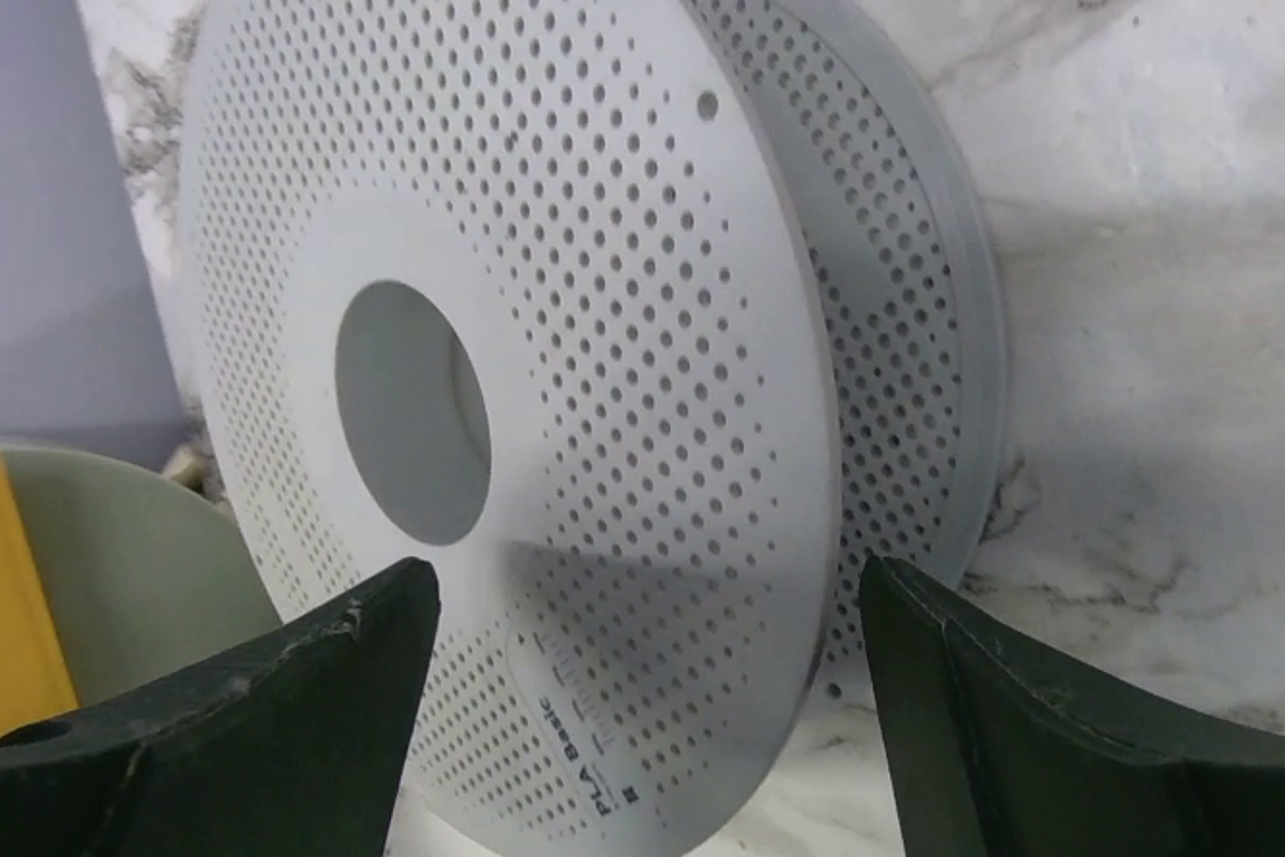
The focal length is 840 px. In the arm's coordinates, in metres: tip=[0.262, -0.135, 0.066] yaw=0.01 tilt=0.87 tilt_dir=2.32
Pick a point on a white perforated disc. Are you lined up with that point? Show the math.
White perforated disc: at (501, 293)
Going straight down, the gripper lands at: (653, 577)
Error right in the picture ≈ -0.021 m
Error up in the picture ≈ 0.049 m
Picture right, in the arm's axes = (cos(yaw), sin(yaw)) = (cos(0.01), sin(0.01)) = (1.000, 0.010)
Picture up, in the arm's axes = (-sin(yaw), cos(yaw)) = (-0.010, 1.000)
Move = error right * picture right + error up * picture up = -0.021 * (1.000, 0.010) + 0.049 * (-0.010, 1.000) = (-0.021, 0.049) m
New position = tip + move = (0.262, -0.135) + (-0.021, 0.049) = (0.241, -0.086) m
Distance to move = sqrt((-0.021)^2 + 0.049^2) = 0.053 m
Lined up (within 0.02 m)? 0.053 >= 0.02, so no
